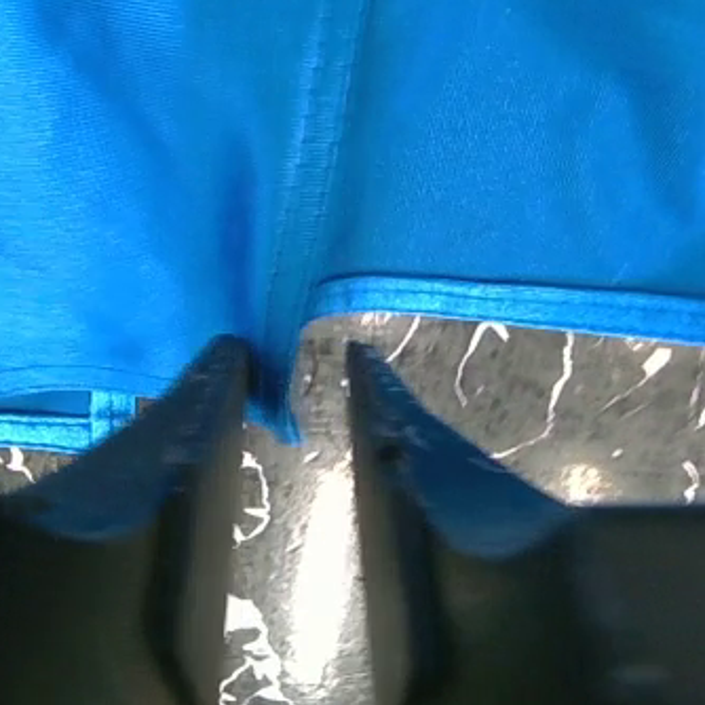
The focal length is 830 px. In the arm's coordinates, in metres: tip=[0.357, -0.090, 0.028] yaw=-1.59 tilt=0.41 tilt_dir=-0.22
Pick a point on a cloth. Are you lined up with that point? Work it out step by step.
Cloth: pixel (62, 60)
Spot straight below the gripper: (296, 325)
Offset right in the picture ≈ -0.039 m
Offset up in the picture ≈ 0.051 m
Picture right, in the arm's axes = (cos(yaw), sin(yaw)) = (cos(-1.59), sin(-1.59)) = (-0.019, -1.000)
Picture up, in the arm's axes = (-sin(yaw), cos(yaw)) = (1.000, -0.019)
Move = offset right × picture right + offset up × picture up = -0.039 × (-0.019, -1.000) + 0.051 × (1.000, -0.019) = (0.052, 0.038) m
New position = tip + move = (0.357, -0.090) + (0.052, 0.038) = (0.409, -0.052) m
Length of the move = √(0.052² + 0.038²) = 0.064 m
Lined up (within 0.02 m)? 0.064 ≥ 0.02, so no
